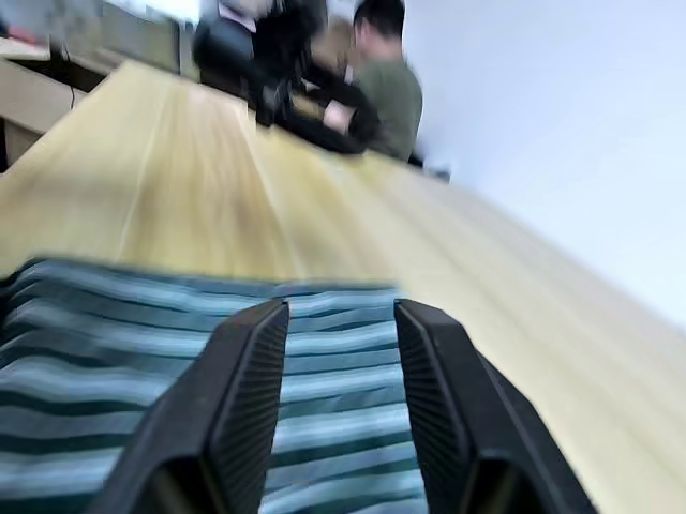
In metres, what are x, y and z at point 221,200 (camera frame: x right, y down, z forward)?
(-0.132, -0.082, 0.349)

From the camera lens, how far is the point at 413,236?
466mm

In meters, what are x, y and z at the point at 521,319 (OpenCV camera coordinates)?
(0.199, 0.047, 0.366)

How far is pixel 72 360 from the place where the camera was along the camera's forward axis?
0.511ft

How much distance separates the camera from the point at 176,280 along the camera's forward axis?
0.723 ft

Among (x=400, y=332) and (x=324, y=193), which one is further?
(x=324, y=193)

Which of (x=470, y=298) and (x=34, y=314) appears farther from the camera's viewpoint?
(x=470, y=298)

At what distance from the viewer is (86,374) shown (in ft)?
0.506

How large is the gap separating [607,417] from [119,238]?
0.421 meters

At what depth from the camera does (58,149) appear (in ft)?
1.046

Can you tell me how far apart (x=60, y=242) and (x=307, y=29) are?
0.746 feet

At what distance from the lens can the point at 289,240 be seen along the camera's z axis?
1.091 feet

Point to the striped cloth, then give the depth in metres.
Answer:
(107, 352), 0.165 metres

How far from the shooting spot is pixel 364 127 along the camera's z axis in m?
0.270

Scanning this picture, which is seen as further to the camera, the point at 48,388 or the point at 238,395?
the point at 48,388

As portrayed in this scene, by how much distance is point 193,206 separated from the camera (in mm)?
322

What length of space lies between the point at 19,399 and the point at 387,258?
31.5 cm

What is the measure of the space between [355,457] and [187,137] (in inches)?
18.35
